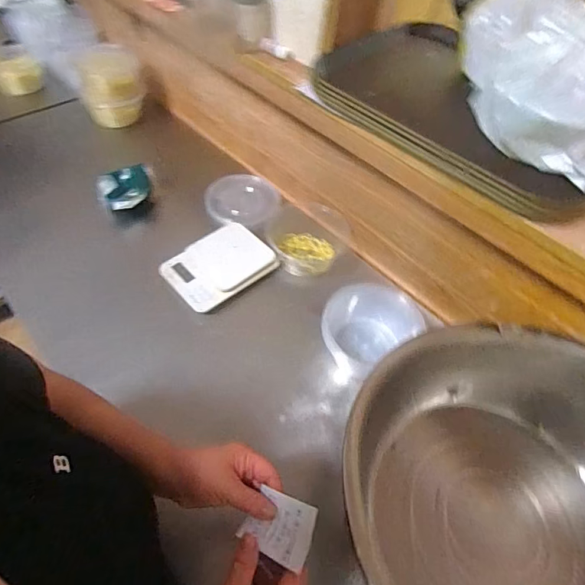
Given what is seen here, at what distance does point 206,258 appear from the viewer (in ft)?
2.663

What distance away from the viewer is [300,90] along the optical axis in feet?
2.232

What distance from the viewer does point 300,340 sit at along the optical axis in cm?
77.3

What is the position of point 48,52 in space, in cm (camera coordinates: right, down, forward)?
(-70.8, -69.8, 117.3)

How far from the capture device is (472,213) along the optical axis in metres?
0.587

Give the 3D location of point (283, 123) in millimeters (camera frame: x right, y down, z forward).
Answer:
(-20, -354, 860)

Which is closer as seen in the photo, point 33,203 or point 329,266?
point 329,266

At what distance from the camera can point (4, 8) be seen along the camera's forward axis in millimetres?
1196

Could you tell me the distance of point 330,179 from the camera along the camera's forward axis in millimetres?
849

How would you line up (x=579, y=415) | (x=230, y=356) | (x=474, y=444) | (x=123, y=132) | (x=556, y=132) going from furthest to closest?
(x=123, y=132) > (x=230, y=356) > (x=474, y=444) > (x=579, y=415) > (x=556, y=132)

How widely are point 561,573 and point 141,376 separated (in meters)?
0.687

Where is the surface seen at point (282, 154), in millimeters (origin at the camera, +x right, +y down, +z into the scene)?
(-23, -307, 918)

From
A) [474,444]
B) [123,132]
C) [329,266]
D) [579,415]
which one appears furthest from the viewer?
[123,132]

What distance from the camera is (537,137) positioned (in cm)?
52.2

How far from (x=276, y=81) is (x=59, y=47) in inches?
33.54

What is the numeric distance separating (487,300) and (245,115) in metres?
0.646

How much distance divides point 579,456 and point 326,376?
0.377 m

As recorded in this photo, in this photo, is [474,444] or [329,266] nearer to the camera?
[474,444]

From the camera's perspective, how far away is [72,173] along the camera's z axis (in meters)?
1.247

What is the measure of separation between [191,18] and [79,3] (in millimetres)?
615

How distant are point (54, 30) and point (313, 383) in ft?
4.146

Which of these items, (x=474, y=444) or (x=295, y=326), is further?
(x=295, y=326)

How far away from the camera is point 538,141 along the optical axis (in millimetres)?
525
